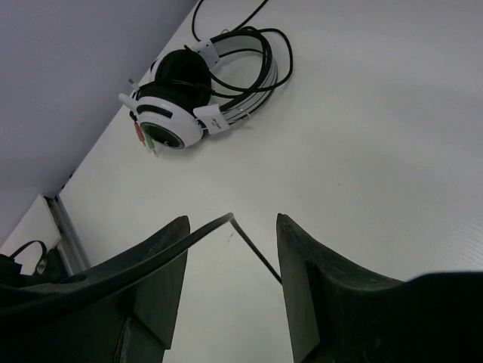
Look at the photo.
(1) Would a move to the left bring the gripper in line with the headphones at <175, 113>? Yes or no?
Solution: Yes.
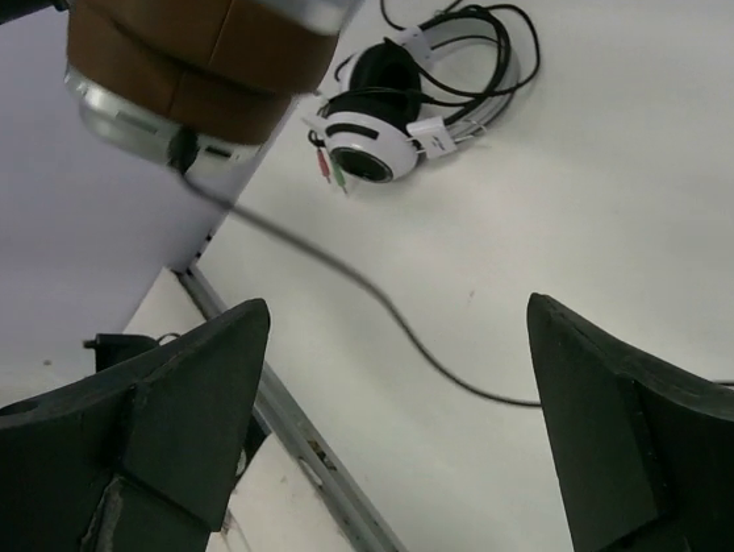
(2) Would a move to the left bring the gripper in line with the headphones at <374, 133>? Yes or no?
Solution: Yes.
